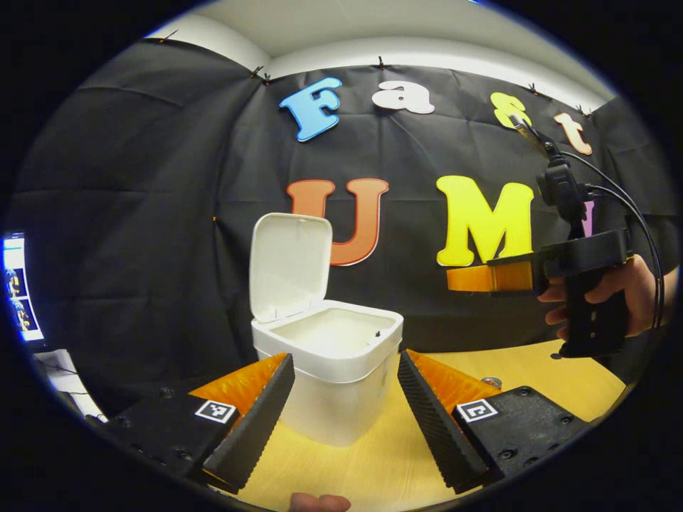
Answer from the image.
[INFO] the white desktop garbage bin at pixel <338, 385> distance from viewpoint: 21.8 cm
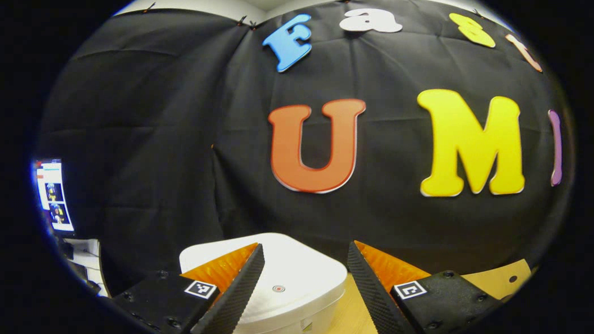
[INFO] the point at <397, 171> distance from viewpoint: 37.5 cm
